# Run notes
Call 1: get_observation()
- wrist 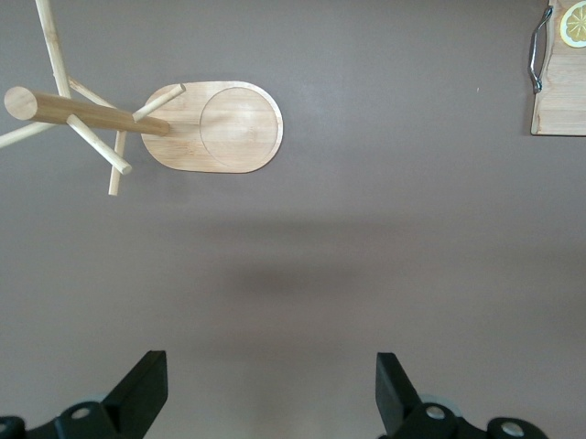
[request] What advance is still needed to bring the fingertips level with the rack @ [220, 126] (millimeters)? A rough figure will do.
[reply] 387 mm
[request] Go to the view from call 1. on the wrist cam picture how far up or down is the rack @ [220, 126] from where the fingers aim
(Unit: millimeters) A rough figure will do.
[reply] Up by 175 mm
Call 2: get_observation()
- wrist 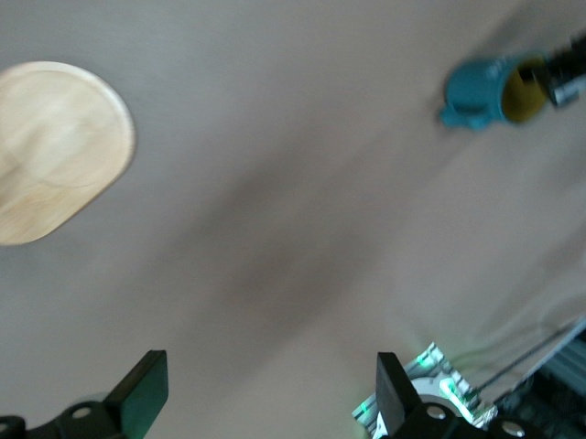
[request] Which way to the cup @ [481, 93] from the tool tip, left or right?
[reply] Right
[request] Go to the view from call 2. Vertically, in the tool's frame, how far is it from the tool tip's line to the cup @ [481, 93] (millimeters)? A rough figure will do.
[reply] Up by 194 mm
